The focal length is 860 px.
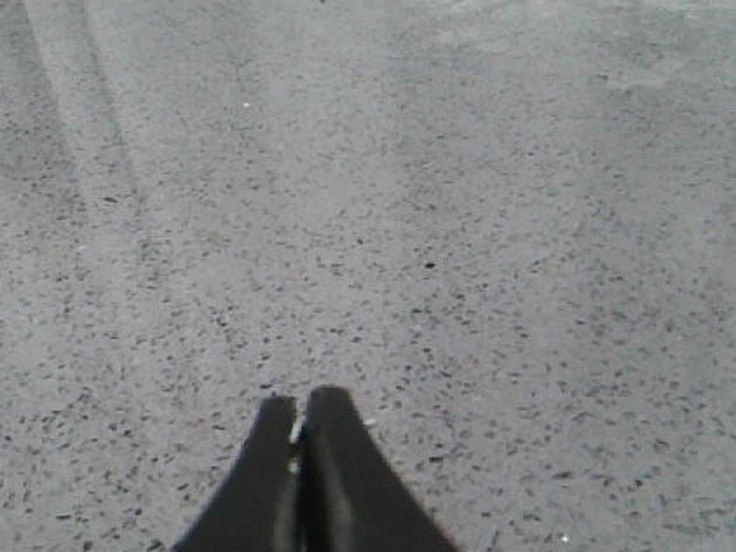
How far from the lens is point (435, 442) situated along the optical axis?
8.28 inches

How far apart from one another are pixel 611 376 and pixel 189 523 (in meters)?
0.112

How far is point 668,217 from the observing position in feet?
0.966

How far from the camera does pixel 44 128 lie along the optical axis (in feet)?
1.230

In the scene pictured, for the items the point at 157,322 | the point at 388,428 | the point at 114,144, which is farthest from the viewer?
the point at 114,144

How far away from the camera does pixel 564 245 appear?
0.282 metres

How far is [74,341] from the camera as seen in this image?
245 mm

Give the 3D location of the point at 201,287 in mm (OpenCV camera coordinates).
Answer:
(-52, 4, 266)

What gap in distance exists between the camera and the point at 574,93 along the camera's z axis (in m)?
0.386

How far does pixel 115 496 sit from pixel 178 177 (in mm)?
160

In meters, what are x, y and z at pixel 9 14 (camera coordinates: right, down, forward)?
(-0.226, -0.164, 0.521)

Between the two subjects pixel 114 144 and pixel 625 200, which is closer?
pixel 625 200

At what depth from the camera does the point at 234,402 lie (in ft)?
0.730

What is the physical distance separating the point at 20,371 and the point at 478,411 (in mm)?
125

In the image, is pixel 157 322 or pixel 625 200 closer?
pixel 157 322

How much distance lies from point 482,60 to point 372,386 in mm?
247

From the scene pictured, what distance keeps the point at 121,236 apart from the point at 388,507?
0.750 ft

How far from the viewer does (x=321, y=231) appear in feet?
0.961

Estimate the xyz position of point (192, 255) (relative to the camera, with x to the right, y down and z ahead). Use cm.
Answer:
(-5.8, -0.7, 28.2)

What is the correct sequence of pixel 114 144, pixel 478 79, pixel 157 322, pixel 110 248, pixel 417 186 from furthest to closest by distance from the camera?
pixel 478 79 > pixel 114 144 > pixel 417 186 > pixel 110 248 > pixel 157 322

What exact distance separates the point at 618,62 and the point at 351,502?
0.373 m

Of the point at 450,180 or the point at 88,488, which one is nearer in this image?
the point at 88,488

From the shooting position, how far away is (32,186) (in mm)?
328
